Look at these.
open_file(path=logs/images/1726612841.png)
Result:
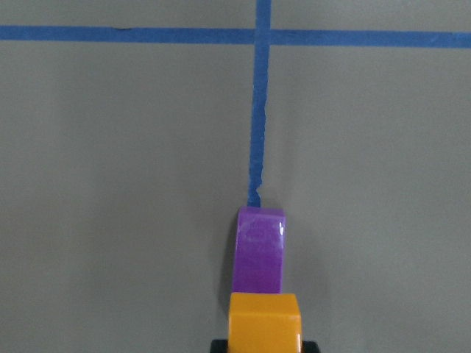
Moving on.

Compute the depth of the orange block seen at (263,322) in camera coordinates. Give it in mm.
~145 mm
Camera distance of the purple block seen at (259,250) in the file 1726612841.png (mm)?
~212 mm
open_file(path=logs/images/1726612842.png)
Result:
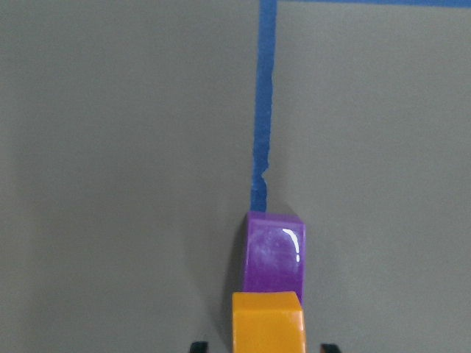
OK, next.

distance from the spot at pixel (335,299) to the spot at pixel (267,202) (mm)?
~73 mm
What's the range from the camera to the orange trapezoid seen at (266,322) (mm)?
~146 mm
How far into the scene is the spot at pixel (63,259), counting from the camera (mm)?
~203 mm
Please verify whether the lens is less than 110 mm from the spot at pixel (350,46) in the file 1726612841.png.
No
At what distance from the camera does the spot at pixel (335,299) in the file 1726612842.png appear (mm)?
~207 mm
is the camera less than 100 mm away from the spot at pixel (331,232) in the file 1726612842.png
No
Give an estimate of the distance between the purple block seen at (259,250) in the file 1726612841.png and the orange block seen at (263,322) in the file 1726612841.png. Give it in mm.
~69 mm
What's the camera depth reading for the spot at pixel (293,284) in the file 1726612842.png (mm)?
~170 mm
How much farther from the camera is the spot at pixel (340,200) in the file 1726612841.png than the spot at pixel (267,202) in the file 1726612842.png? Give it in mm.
34 mm
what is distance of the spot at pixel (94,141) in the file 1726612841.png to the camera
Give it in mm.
~244 mm
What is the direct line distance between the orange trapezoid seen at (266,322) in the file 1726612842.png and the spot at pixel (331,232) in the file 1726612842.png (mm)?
~77 mm
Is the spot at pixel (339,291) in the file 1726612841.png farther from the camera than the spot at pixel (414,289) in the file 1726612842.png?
Yes
